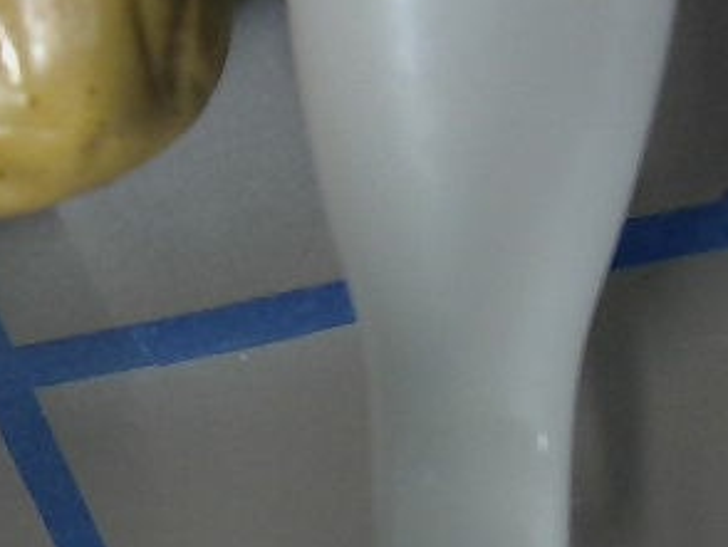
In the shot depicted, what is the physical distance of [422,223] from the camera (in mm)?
117

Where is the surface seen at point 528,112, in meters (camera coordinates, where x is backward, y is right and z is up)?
(-0.111, 0.016, 0.016)

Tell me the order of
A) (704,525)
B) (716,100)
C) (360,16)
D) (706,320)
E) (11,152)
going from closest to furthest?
1. (360,16)
2. (11,152)
3. (716,100)
4. (706,320)
5. (704,525)

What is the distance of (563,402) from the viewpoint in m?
0.13

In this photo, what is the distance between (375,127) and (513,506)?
0.147 feet

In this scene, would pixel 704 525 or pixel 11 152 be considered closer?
pixel 11 152

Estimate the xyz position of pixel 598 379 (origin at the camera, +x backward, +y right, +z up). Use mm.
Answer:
(-221, 45, -21)

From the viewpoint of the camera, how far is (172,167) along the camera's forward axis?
197 mm

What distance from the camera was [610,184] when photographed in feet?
0.39

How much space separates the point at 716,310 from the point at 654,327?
0.01 m

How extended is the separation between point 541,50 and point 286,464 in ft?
0.46

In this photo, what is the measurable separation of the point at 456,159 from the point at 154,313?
0.366 ft

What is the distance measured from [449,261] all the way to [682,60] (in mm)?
90

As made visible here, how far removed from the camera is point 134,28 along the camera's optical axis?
139mm

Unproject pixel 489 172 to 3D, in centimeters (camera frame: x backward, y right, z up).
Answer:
(-11.3, 1.2, 1.0)

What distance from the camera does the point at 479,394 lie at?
12.3 cm

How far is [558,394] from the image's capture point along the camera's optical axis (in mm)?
126

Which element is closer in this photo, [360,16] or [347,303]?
[360,16]

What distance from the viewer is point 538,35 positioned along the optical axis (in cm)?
10.8

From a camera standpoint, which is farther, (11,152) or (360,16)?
(11,152)

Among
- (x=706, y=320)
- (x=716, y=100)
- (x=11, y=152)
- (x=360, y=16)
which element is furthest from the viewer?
(x=706, y=320)

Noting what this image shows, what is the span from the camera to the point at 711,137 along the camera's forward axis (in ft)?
0.64
